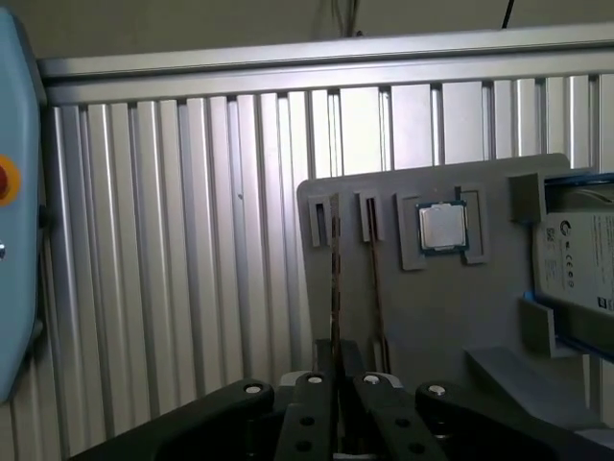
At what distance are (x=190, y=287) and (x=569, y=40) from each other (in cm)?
34.2

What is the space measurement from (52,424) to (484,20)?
49.4 cm

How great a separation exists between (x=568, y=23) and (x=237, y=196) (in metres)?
0.28

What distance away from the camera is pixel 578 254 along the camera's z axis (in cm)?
23.1

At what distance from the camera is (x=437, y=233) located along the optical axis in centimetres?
27.4

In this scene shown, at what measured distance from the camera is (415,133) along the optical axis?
0.29 metres

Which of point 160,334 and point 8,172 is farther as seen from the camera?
point 160,334

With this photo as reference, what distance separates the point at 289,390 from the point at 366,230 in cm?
16.9

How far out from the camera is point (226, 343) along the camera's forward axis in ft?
0.99

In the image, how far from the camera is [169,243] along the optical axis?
0.30 m

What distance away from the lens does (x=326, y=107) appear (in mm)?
290

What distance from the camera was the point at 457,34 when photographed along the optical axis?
281 millimetres

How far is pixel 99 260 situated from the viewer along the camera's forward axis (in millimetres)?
303

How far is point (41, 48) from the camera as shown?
13.39 inches

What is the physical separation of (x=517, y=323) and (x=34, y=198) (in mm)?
367

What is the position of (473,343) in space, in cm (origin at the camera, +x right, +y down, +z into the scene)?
(12.7, 8.3, 28.9)

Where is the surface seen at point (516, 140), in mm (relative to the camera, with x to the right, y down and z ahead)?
(159, -71, 285)

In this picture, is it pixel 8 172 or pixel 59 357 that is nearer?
pixel 8 172

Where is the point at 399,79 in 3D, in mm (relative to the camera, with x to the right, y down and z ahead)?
(70, -118, 286)
